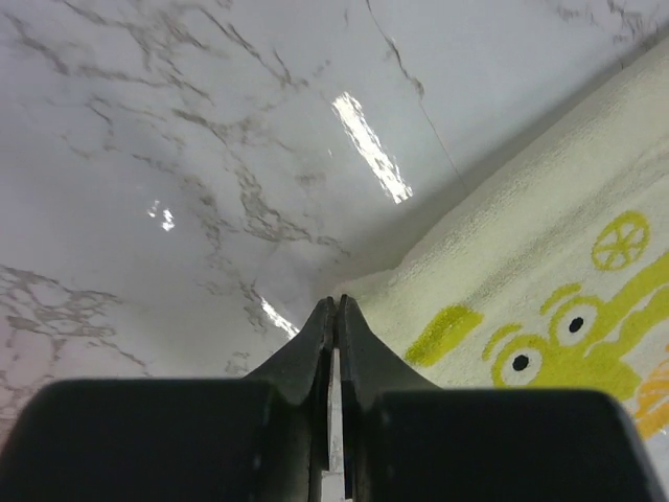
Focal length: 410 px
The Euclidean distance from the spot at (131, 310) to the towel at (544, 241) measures 17.4 centimetres.
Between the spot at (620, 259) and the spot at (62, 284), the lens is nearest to the spot at (62, 284).
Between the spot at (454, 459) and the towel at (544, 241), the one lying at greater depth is the towel at (544, 241).
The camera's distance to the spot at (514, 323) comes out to 19.7 centimetres.
